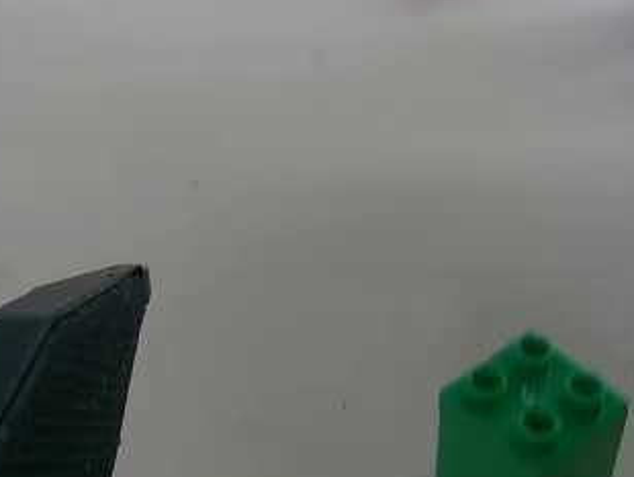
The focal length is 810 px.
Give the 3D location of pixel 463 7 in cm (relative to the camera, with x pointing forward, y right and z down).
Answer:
(44.3, 8.1, -12.8)

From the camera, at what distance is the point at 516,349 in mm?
191

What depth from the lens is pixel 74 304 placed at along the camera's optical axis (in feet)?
0.269

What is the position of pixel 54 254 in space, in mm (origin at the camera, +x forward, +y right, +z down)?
(305, -97, 6)

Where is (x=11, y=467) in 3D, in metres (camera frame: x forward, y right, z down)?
(0.065, -0.024, 0.018)

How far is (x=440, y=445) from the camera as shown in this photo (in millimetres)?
199

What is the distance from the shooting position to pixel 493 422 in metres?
0.179

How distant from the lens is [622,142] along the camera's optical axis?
0.325 meters

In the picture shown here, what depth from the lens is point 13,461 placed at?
0.066 meters

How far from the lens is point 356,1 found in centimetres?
46.3

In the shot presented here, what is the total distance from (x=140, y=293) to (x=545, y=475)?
0.354ft

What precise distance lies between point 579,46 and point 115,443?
1.172 feet

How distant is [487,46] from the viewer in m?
0.403

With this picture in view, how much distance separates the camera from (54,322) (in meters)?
0.077
